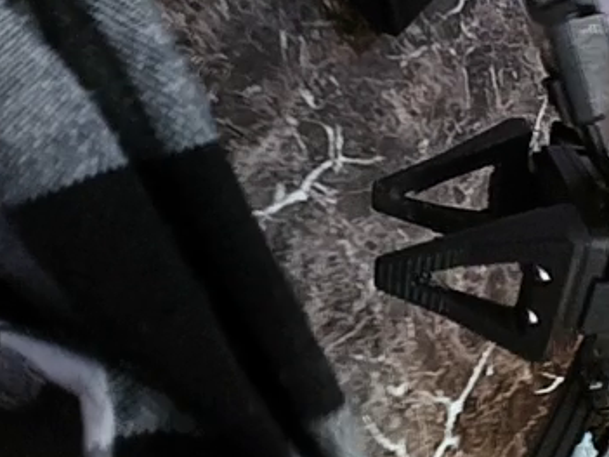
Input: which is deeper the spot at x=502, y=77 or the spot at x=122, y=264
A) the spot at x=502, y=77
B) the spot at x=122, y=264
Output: A) the spot at x=502, y=77
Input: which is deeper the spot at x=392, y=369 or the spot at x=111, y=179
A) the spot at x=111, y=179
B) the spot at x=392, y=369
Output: B) the spot at x=392, y=369
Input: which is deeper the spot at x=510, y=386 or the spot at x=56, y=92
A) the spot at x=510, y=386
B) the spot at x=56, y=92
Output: A) the spot at x=510, y=386
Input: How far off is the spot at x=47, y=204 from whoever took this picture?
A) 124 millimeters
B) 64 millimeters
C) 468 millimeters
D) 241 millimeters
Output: B) 64 millimeters
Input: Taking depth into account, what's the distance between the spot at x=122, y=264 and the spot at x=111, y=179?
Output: 10 millimeters.
